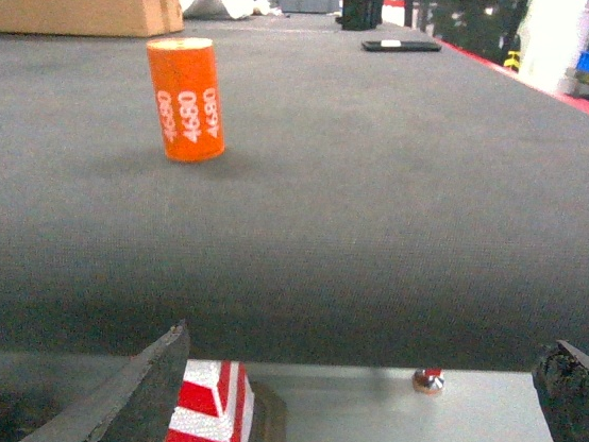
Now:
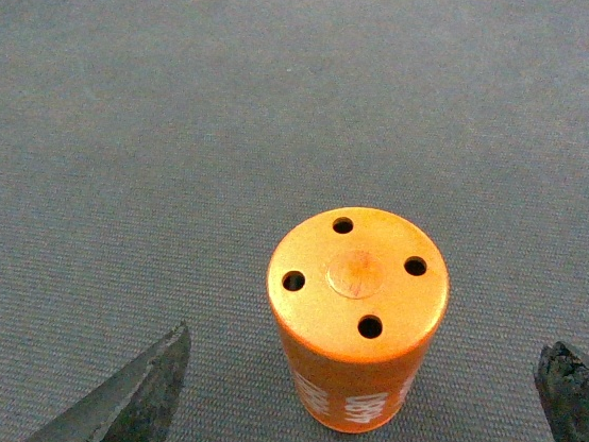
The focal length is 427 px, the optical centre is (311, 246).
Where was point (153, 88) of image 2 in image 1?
[89, 97]
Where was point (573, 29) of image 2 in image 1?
[346, 83]
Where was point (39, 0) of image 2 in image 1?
[13, 75]
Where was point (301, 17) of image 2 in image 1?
hidden
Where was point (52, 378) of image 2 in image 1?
[17, 161]
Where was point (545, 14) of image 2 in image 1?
[334, 80]
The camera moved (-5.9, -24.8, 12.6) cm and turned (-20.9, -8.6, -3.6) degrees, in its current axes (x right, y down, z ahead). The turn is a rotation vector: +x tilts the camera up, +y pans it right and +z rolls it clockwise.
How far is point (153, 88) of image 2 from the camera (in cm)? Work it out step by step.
Match in image 1: (89, 97)
Lens distortion: small
With the camera's turn undone = (89, 97) rotated by (20.9, 8.6, 3.6) degrees = (142, -109)
Shift in y = -109 - 88 = -197 px
Pixels from centre = -109 - 246 = -355 px
Depth = (focal length * move down - pixels from centre * move ahead) / shift = (427 * (-24.8) - (-355) * 12.6) / (-197) = (-10589.6 - (-4473)) / (-197) = -6116.6 / (-197) = 31.0 cm
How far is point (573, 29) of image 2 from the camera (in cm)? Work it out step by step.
Match in image 1: (346, 83)
Lens distortion: small
With the camera's turn undone = (346, 83) rotated by (20.9, 8.6, 3.6) degrees = (450, -139)
Shift in y = -139 - 29 = -168 px
Pixels from centre = -139 - 246 = -385 px
Depth = (focal length * move down - pixels from centre * move ahead) / shift = (427 * (-24.8) - (-385) * 12.6) / (-168) = (-10589.6 - (-4851)) / (-168) = -5738.6 / (-168) = 34.2 cm
